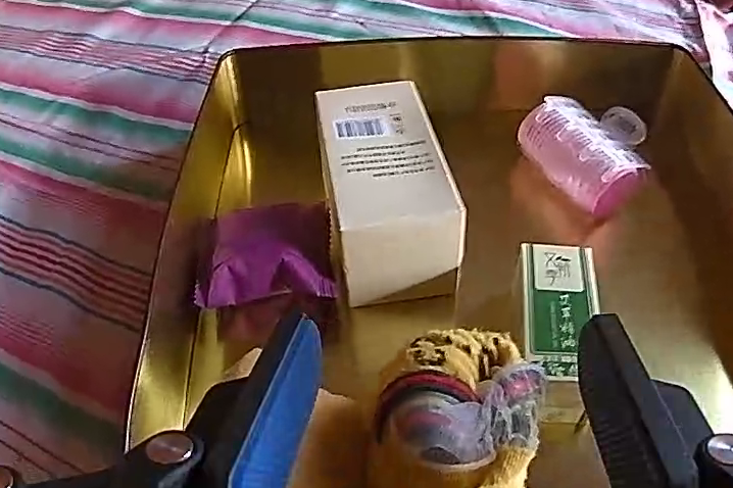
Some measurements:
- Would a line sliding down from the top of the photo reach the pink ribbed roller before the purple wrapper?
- Yes.
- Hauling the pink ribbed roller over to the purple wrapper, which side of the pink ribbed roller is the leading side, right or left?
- Left.
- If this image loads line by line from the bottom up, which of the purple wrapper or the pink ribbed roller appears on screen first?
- The purple wrapper.
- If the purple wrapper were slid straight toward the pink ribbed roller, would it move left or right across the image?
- Right.
